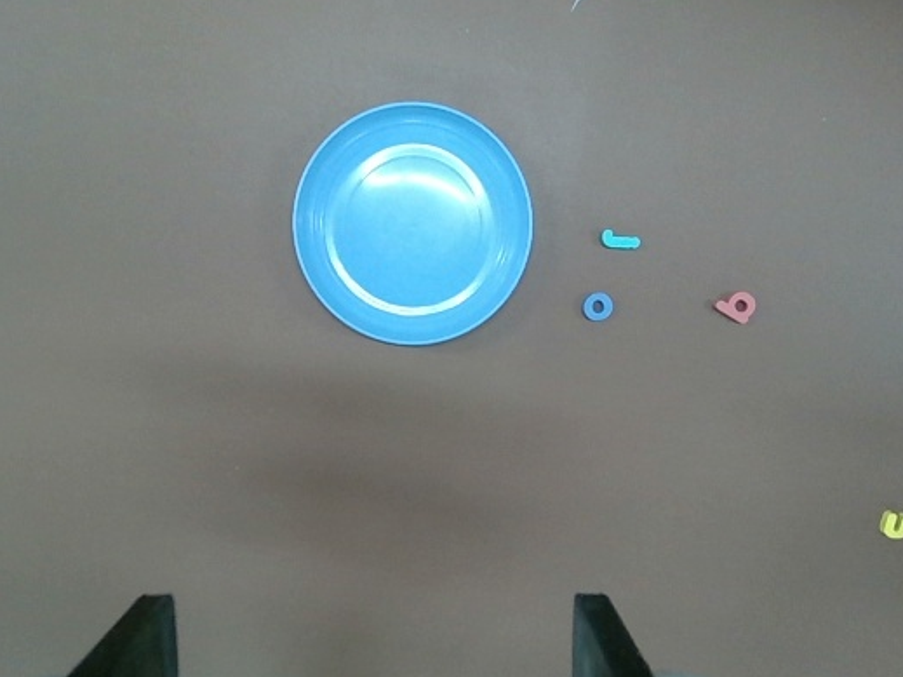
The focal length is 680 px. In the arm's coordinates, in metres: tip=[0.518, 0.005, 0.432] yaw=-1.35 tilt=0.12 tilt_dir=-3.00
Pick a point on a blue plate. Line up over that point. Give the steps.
Blue plate: at (411, 202)
Spot straight below the gripper: (411, 326)
Error right in the picture ≈ 0.002 m
Error up in the picture ≈ 0.104 m
Picture right, in the arm's axes = (cos(yaw), sin(yaw)) = (cos(-1.35), sin(-1.35)) = (0.219, -0.976)
Picture up, in the arm's axes = (-sin(yaw), cos(yaw)) = (0.976, 0.219)
Move = error right · picture right + error up · picture up = 0.002 · (0.219, -0.976) + 0.104 · (0.976, 0.219) = (0.102, 0.021) m
Goal = tip + move = (0.518, 0.005) + (0.102, 0.021) = (0.620, 0.026) m
Distance to move = √(0.102² + 0.021²) = 0.104 m
Lined up before the move (within 0.02 m)? 0.104 ≥ 0.02, so no
